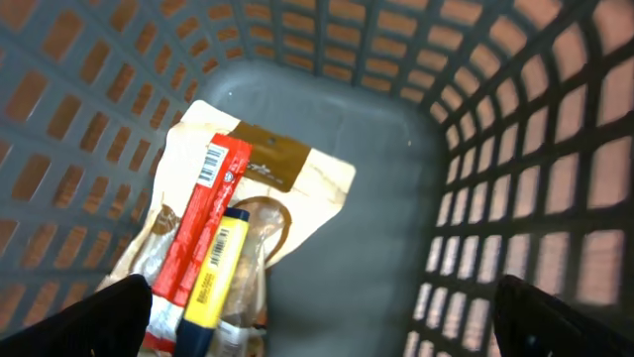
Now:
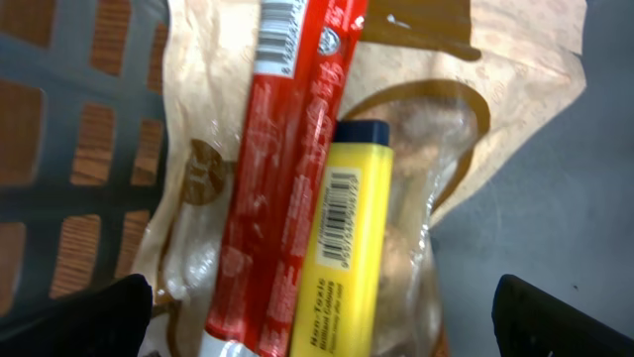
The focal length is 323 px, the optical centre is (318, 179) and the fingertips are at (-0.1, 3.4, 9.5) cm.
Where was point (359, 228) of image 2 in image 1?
[226, 253]
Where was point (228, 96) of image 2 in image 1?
[184, 189]
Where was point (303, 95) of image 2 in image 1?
[213, 195]
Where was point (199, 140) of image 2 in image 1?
[166, 205]
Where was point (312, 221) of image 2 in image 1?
[208, 247]
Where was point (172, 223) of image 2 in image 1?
[144, 241]
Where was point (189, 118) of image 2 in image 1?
[164, 194]
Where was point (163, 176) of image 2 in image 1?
[145, 218]
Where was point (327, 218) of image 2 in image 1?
[215, 247]
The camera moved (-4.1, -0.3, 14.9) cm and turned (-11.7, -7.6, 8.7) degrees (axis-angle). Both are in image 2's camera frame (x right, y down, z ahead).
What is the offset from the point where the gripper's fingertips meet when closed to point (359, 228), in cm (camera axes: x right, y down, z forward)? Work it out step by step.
Match in image 1: (226, 253)
Lens distortion: small
Without the rotation = (226, 253) rotated by (11.7, 7.6, -8.7) degrees = (279, 194)
Shift in x = 279 - 359 = -80 px
Pixels from centre = 279 - 318 = -39 px
Depth = (focal length · move right - pixels from centre · move ahead) / shift = (323 · (-4.1) - (-39) · 14.9) / (-80) = (-1324.3 - (-581.1)) / (-80) = -743.2 / (-80) = 9.3 cm
Right of the camera = (x - centre x) · depth / focal length = (359 - 318) · 9.3 / 323 = 1.2 cm
Down from the camera = (y - centre y) · depth / focal length = (228 - 179) · 9.3 / 323 = 1.4 cm
Offset = (right, down, depth) - fingertips = (1.2, 1.4, 9.3) - (-0.1, 3.4, 9.5) = (1.3, -2.0, -0.2) cm
Between the fingers? no
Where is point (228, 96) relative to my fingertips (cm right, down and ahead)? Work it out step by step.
Match in image 1: (184, 189)
Lens distortion: small
Without the rotation = (184, 189) rotated by (11.7, 7.6, -8.7) degrees = (229, 140)
Shift in y = 140 - 96 = 44 px
Pixels from centre = 140 - 179 = -39 px
Depth = (focal length · move down - pixels from centre · move ahead) / shift = (323 · (-0.3) - (-39) · 14.9) / 44 = (-96.9 - (-581.1)) / 44 = 484.2 / 44 = 11.0 cm
Right of the camera = (x - centre x) · depth / focal length = (228 - 318) · 11.0 / 323 = -3.1 cm
Down from the camera = (y - centre y) · depth / focal length = (96 - 179) · 11.0 / 323 = -2.8 cm
Offset = (right, down, depth) - fingertips = (-3.1, -2.8, 11.0) - (-0.1, 3.4, 9.5) = (-3.0, -6.2, 1.5) cm
Between the fingers? no
